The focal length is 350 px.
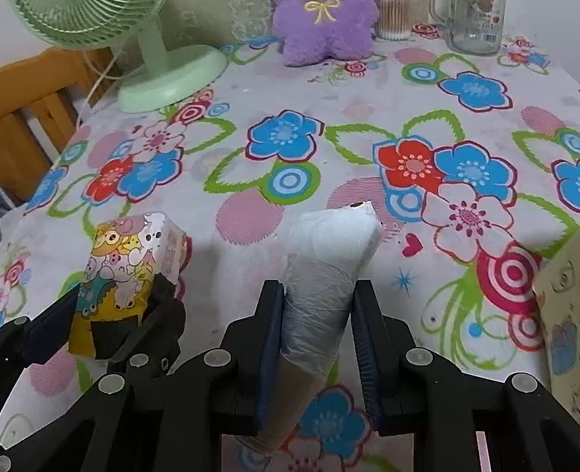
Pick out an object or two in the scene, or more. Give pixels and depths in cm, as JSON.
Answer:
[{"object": "pale grey plastic-wrapped tissue pack", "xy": [328, 269], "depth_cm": 11.5}, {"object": "cotton swab holder", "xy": [395, 12], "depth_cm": 38.9}]

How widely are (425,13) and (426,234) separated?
0.438m

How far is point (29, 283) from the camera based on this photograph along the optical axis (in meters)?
0.258

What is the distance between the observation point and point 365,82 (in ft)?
1.167

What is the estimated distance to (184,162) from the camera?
32.0 centimetres

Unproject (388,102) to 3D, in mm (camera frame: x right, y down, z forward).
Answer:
(99, -134, 324)

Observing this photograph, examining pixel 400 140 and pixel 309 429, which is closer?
pixel 309 429

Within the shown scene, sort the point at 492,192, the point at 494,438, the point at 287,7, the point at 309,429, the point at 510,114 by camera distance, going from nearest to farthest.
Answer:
the point at 494,438 < the point at 309,429 < the point at 492,192 < the point at 510,114 < the point at 287,7

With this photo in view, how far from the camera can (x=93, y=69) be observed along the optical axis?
0.484 m

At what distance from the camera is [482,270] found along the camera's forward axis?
0.197 metres

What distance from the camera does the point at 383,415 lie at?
0.067 meters

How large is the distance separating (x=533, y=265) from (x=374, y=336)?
17.0 cm

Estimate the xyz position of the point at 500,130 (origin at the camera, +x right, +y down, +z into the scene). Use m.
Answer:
(0.197, -0.096, 0.272)

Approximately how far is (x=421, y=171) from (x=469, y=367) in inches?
6.16

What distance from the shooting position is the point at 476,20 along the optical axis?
13.03 inches

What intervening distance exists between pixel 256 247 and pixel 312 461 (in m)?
0.145

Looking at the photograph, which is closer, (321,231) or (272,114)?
(321,231)

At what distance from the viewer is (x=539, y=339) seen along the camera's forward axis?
0.159 m
